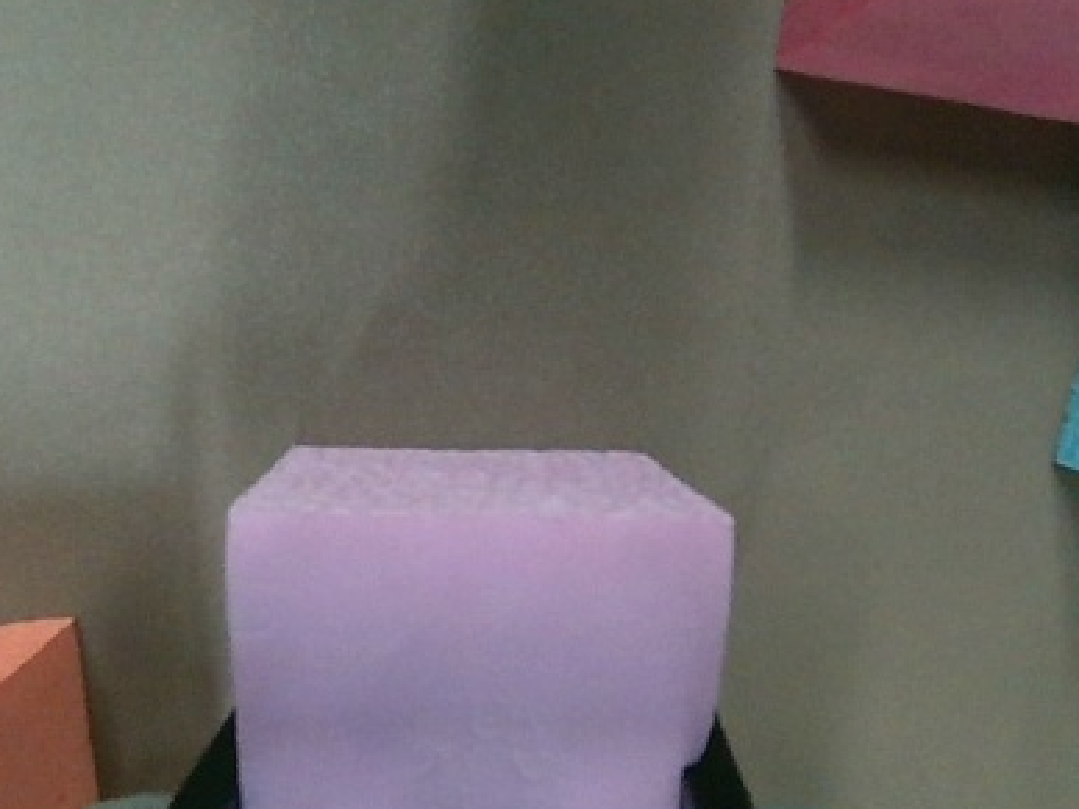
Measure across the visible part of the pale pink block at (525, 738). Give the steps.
Physical span ≈ 5.6 cm
Endpoints: (240, 738), (704, 738)
Span in the image = 704 − 240 = 464 px
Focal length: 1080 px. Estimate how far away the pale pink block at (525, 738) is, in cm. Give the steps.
Depth = focal length × physical span / span in the image = 1080 × 5.6 / 464 = 13.0 cm
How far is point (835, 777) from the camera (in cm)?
19.7
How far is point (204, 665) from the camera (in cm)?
18.4
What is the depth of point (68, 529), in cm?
17.9
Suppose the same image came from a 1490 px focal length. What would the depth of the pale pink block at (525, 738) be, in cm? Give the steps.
Depth = focal length × physical span / span in the image = 1490 × 5.6 / 464 = 18.0 cm
